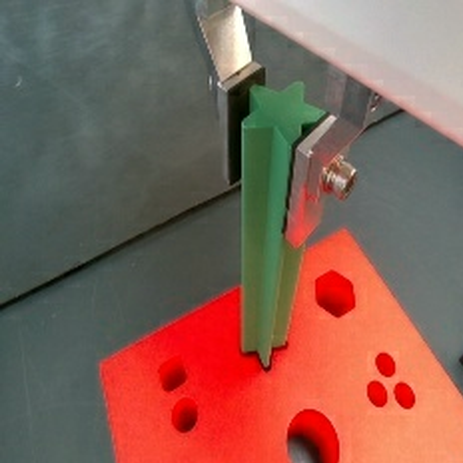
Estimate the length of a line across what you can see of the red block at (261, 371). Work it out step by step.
Actual size ≈ 25.2 cm
Edges: (102, 371), (442, 371)
Size in the image = 442 - 102 = 340 px
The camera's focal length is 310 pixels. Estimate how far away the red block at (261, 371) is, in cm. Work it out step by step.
Distance from the camera = focal length · actual size / size in the image = 310 · 25.2 / 340 = 23.0 cm
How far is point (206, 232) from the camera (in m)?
0.355
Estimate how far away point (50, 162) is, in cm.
30.1
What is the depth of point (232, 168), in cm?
14.1
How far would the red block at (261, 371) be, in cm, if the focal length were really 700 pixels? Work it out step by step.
Distance from the camera = focal length · actual size / size in the image = 700 · 25.2 / 340 = 51.9 cm
